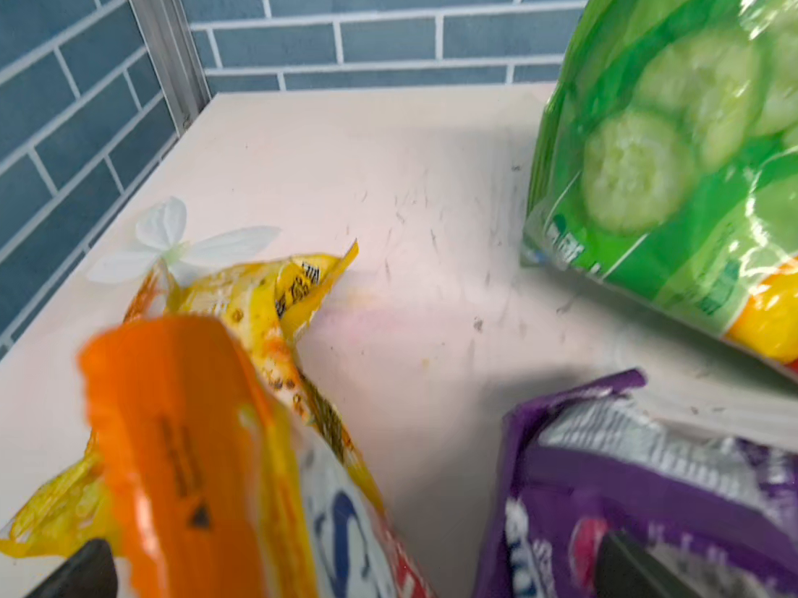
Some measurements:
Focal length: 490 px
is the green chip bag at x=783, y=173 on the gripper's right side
yes
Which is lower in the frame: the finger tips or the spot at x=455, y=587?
the spot at x=455, y=587
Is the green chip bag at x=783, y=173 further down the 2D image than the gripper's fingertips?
no
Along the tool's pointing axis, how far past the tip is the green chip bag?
about 84 millimetres
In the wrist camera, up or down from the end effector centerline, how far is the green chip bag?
44 millimetres up
